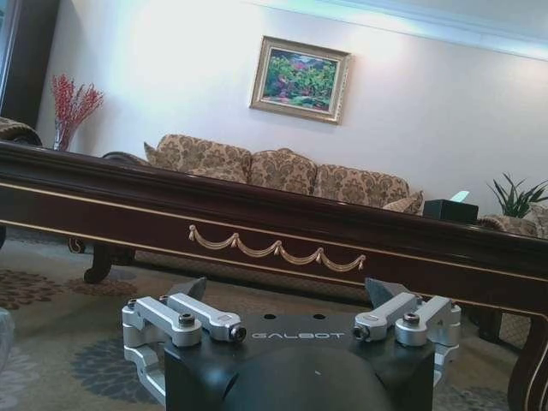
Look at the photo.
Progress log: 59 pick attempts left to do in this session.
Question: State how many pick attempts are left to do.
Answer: 59 pick attempts

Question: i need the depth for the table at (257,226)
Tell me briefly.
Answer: Close to 2.8ft.

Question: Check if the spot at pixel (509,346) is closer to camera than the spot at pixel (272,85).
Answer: yes

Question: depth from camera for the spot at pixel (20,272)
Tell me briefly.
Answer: Depth: 4.8ft.

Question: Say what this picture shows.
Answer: A robot's gripper is in front of a dark wooden table in a living room, with a patterned sofa and a framed painting behind it.

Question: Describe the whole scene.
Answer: A black and silver gripper marked GALBOT sits at the bottom of the view, facing a dark wooden table with gold trim. Behind the table is a floral-patterned sofa against a pale wall with a framed painting. Red sprigs stand in a vase on the left, a green plant is on the right, and a patterned carpet covers the floor.

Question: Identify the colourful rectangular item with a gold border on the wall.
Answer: It is a framed painting.

